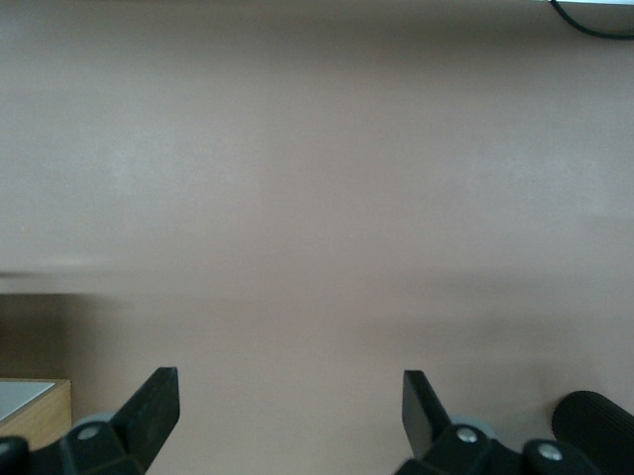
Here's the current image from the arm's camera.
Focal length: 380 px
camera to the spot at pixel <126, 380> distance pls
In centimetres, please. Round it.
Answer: Around 55 cm.
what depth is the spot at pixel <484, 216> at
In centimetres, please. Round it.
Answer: Around 54 cm.
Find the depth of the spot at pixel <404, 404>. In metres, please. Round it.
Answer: Around 0.14 m.
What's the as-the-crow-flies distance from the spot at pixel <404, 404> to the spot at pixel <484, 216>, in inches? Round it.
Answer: Around 18 in.
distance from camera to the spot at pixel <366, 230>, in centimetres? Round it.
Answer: Around 54 cm.
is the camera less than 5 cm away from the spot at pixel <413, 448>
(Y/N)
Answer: N.
